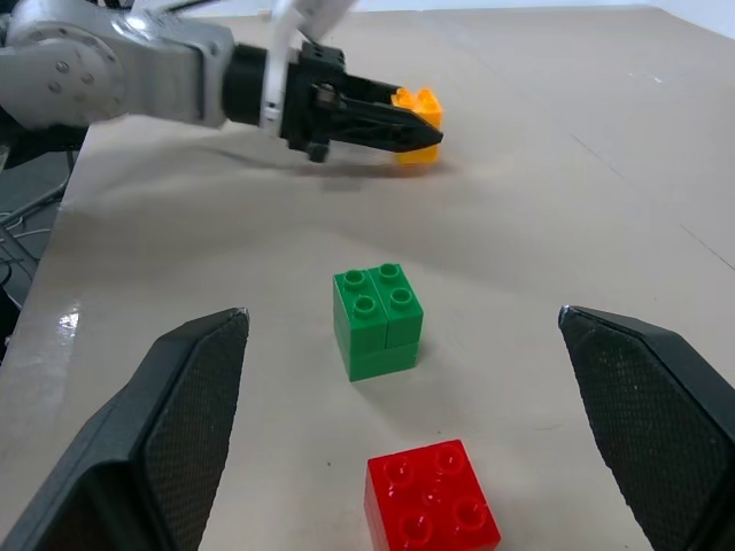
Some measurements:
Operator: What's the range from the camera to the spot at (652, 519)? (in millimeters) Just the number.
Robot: 72
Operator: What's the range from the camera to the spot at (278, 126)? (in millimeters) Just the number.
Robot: 269
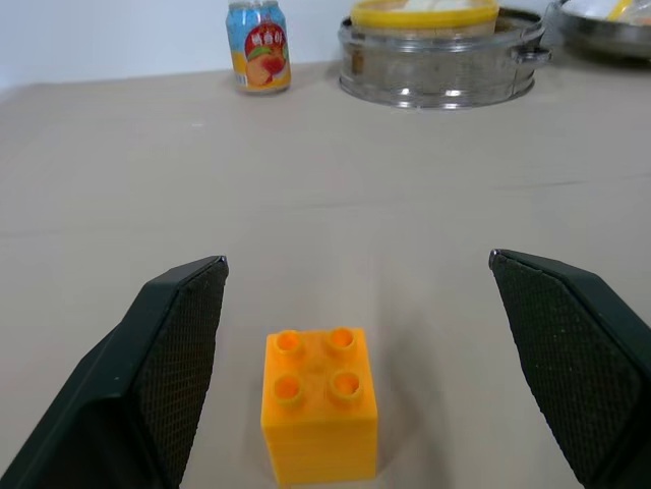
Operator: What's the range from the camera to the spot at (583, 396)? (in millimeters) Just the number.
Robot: 67
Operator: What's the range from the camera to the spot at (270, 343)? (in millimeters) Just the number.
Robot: 130
